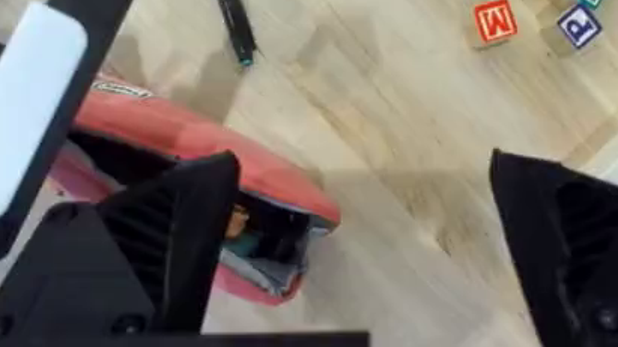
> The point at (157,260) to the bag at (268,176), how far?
Roughly 22.5 cm in a straight line.
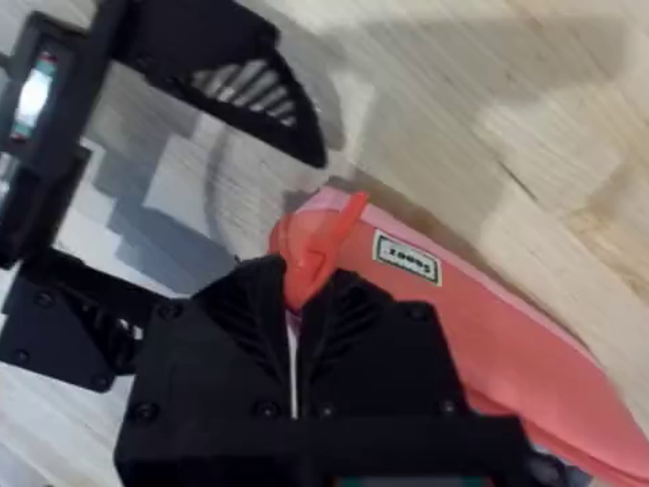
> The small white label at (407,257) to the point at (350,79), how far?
Roughly 10.9 cm in a straight line.
